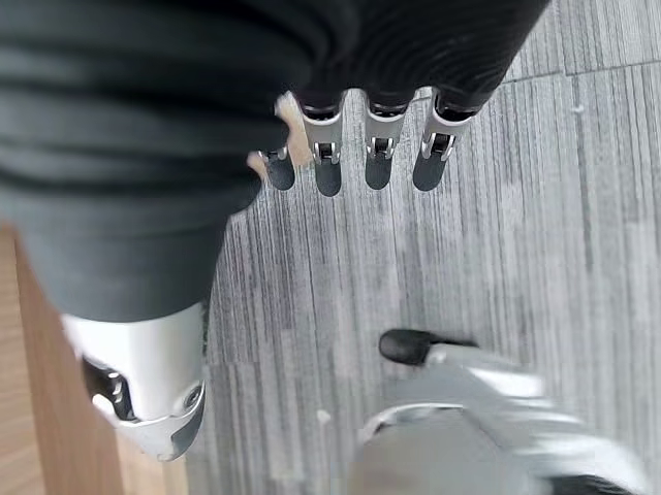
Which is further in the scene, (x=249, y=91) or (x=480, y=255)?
(x=480, y=255)

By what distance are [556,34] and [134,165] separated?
0.696 metres

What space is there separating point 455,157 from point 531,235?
17.9cm

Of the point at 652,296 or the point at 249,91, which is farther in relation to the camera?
the point at 652,296

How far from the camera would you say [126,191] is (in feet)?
0.150

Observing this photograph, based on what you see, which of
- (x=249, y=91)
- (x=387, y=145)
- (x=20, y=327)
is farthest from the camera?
(x=20, y=327)

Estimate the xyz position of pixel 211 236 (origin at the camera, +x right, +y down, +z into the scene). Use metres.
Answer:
(-0.020, -0.005, 0.062)

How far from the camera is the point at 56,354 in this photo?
63.3 cm

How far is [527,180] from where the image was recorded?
0.538 meters

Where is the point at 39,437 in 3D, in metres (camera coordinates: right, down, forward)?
(-0.547, 0.349, 0.640)

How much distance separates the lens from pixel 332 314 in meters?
0.599

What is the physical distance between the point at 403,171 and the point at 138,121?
0.574m

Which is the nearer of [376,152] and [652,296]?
[376,152]

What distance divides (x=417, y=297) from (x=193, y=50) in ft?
1.861

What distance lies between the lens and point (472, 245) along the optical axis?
55.4 centimetres

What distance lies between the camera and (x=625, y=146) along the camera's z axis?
506 mm

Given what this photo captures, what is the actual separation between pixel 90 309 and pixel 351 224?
55.0cm

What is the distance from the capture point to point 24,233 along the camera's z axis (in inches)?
1.87

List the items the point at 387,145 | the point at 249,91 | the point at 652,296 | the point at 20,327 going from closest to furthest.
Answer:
the point at 249,91 → the point at 387,145 → the point at 652,296 → the point at 20,327

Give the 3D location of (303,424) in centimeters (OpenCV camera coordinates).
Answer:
(-2.2, 30.5, 61.3)

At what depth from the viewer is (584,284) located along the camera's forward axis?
1.707 ft

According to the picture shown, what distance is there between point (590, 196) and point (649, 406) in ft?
1.121

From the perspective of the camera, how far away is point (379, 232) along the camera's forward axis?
57.9 cm
